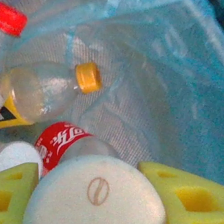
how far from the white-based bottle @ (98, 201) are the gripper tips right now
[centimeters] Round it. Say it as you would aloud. Three centimetres
